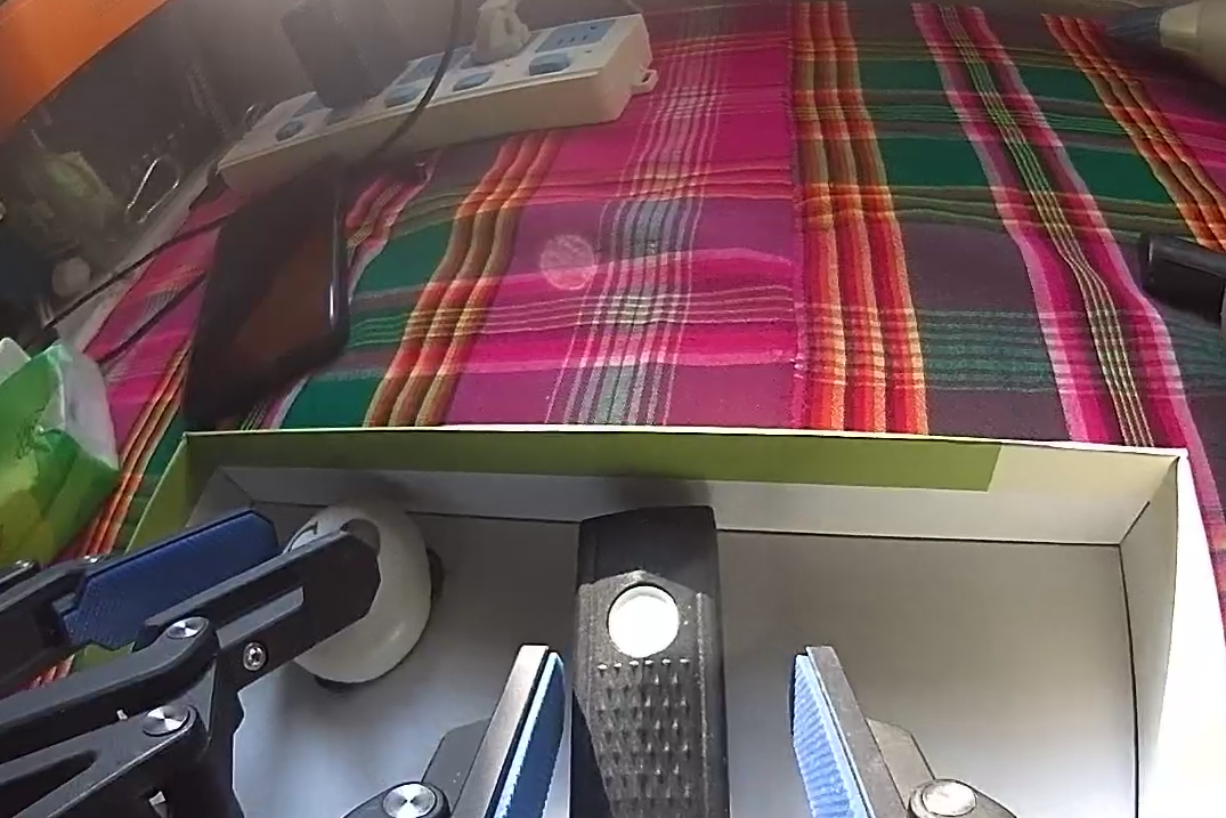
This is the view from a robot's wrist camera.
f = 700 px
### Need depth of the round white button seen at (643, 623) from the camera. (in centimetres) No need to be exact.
roughly 12 centimetres

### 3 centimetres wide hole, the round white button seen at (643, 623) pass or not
yes

